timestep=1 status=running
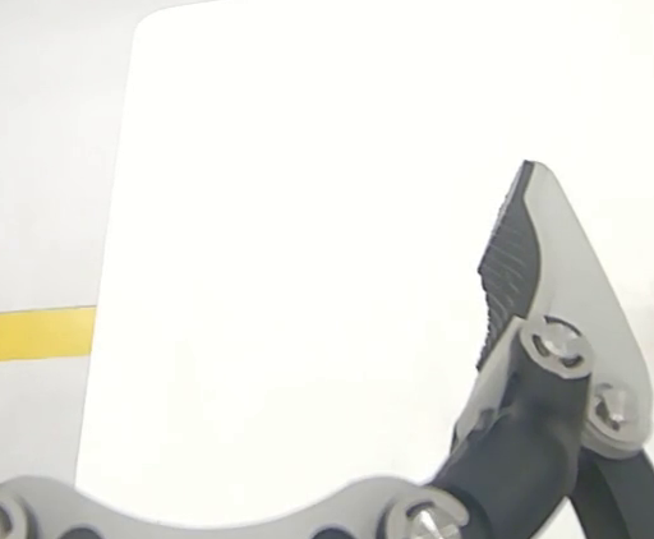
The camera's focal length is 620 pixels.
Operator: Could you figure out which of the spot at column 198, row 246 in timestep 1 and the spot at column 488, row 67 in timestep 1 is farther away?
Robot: the spot at column 488, row 67 in timestep 1
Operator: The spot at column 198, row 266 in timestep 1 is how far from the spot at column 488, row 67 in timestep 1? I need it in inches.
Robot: 9 inches
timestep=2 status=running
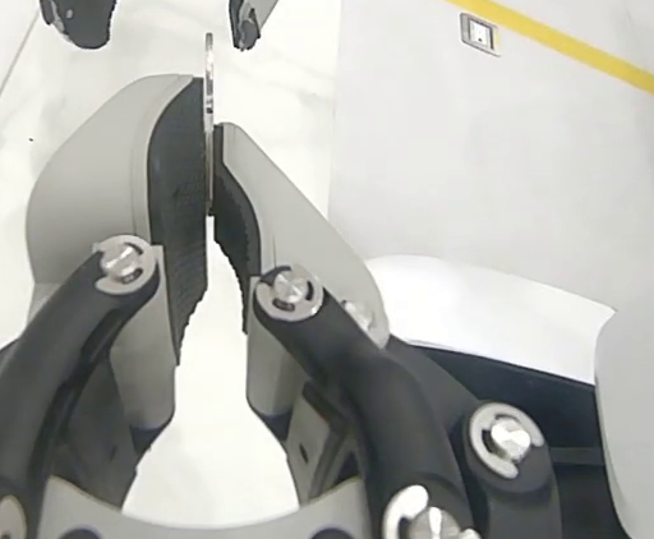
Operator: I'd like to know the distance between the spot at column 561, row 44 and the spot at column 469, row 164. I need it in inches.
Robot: 31 inches
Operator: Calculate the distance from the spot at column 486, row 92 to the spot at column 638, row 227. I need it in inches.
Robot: 22 inches
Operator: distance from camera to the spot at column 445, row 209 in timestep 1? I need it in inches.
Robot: 14 inches
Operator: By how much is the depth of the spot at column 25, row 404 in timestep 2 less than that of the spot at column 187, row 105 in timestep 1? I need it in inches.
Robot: 13 inches
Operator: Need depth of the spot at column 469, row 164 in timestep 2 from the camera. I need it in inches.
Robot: 65 inches
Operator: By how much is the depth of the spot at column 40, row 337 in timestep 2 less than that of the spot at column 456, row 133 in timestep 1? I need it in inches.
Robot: 12 inches
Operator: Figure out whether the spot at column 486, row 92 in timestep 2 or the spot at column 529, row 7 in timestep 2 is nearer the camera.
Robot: the spot at column 486, row 92 in timestep 2
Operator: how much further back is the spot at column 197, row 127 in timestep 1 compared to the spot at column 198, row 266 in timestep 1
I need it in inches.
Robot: 2 inches
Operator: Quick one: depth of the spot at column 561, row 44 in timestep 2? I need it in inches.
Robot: 82 inches
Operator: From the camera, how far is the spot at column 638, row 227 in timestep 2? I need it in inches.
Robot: 74 inches
